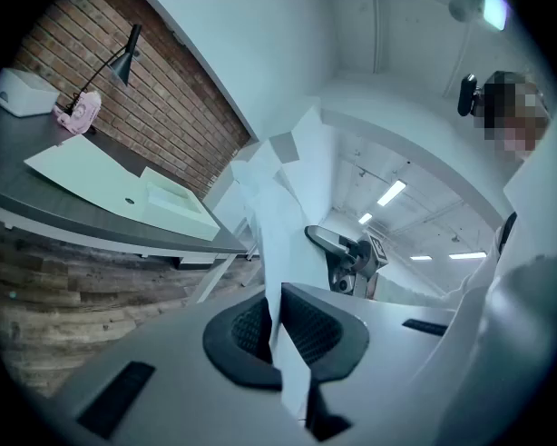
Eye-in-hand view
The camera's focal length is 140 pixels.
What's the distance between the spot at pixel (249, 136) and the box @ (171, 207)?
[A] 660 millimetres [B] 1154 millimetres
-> [B]
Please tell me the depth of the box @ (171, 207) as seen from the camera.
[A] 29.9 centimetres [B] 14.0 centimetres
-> [A]
